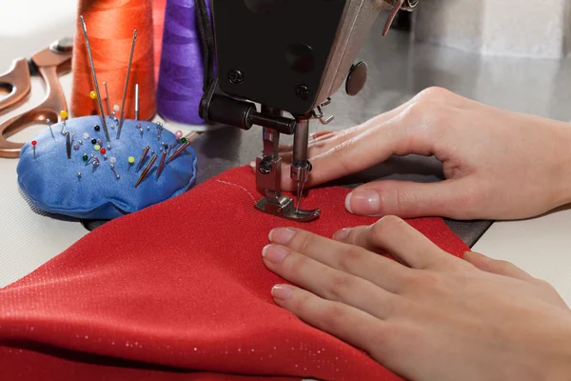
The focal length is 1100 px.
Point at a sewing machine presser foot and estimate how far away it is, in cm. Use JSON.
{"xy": [275, 193], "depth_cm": 55.6}
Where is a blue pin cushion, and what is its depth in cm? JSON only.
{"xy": [101, 179], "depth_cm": 56.1}
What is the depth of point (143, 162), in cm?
57.5
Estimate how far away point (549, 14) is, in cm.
73.6
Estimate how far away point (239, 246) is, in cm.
52.9
